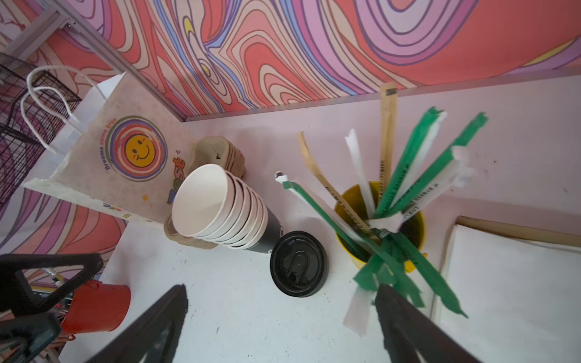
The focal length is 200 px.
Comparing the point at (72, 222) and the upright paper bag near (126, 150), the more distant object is the point at (72, 222).
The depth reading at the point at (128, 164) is 14.9 in.
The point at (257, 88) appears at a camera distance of 22.7 in.
